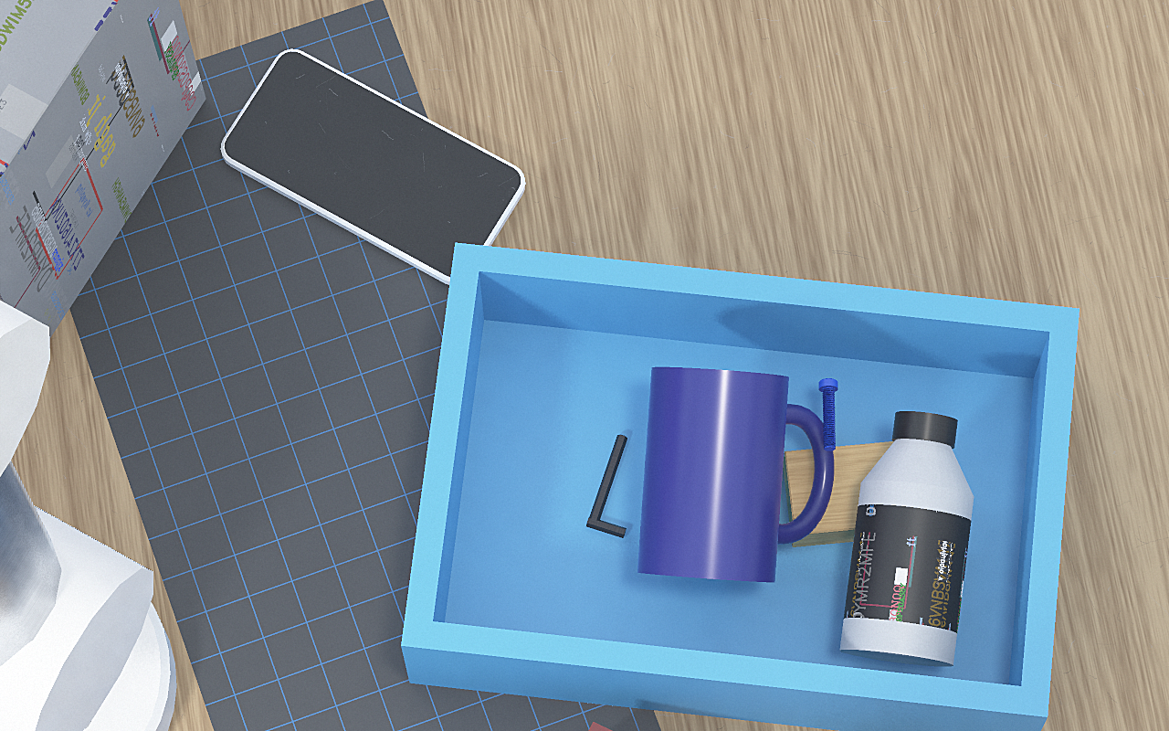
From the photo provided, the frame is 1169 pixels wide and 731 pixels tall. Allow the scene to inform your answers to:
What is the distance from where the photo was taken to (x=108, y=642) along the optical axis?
163.4 cm

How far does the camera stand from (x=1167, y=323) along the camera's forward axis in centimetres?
184.1

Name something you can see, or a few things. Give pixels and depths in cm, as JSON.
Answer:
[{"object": "bottle", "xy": [910, 548], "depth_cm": 172.6}, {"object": "phone", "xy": [371, 164], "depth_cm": 186.2}]

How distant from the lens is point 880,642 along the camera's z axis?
1722 mm

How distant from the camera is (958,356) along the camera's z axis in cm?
181.1

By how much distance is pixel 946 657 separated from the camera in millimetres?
1730

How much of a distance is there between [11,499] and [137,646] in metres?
0.30

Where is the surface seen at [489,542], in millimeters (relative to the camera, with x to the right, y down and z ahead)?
(-46, 86, 1805)

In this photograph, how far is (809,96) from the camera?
188.1 cm

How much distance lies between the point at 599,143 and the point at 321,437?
20.7 cm

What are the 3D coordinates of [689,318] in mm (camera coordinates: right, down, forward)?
(51, -23, 1803)

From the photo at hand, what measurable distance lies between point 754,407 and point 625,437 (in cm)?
11.4

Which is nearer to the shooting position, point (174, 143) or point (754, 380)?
point (754, 380)

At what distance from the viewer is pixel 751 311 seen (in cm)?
178.2

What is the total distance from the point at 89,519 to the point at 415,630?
19.6 centimetres

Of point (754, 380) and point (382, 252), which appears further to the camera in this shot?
point (382, 252)

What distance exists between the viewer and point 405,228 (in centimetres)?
185.1

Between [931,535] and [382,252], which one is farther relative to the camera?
[382,252]
